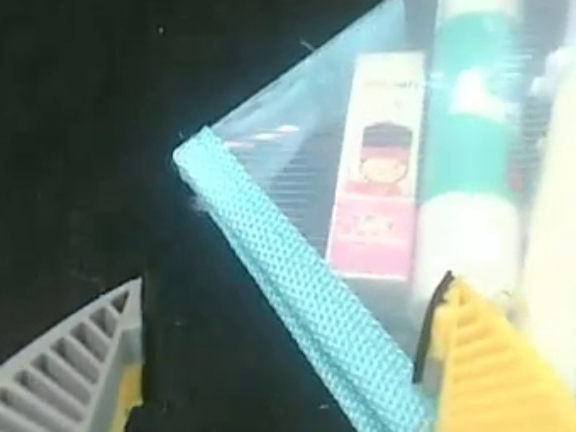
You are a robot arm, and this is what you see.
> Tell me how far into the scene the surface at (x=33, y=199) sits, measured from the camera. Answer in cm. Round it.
18 cm.
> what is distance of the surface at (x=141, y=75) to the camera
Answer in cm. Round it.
Approximately 18 cm.
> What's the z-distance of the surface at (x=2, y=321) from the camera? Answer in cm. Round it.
The camera is 18 cm from the surface at (x=2, y=321).
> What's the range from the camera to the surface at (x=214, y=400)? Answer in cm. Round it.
I'd say 19 cm.
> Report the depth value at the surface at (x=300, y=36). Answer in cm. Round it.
18 cm from the camera.
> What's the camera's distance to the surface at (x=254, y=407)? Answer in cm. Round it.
Estimated at 19 cm.
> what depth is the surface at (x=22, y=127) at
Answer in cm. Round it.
Its depth is about 18 cm.
